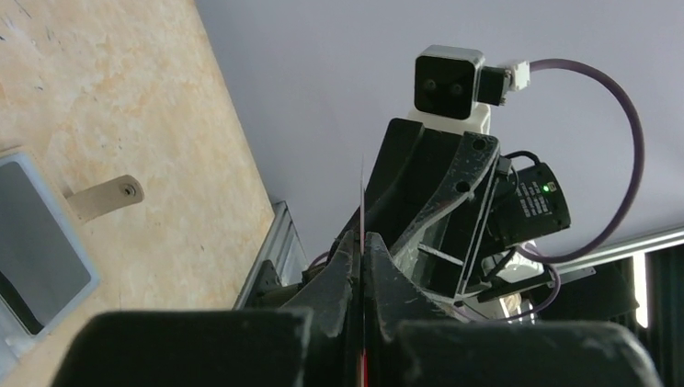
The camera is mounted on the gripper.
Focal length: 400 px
The scene depth at the surface at (x=142, y=170) is 14.8 inches.
From the viewpoint of this photo, the surface at (x=98, y=129) is 13.0 inches away.
Measured in 3D, the distance from the surface at (x=51, y=32) to the surface at (x=142, y=170) is 5.0 inches.
Out of the surface at (x=536, y=51) and the surface at (x=209, y=173), closest to the camera is the surface at (x=209, y=173).
The range from the camera to the surface at (x=124, y=371) is 1.2 inches.
Going straight from the surface at (x=124, y=371) to the surface at (x=89, y=134) covers 13.6 inches.
The depth of the surface at (x=89, y=134) is 12.5 inches.
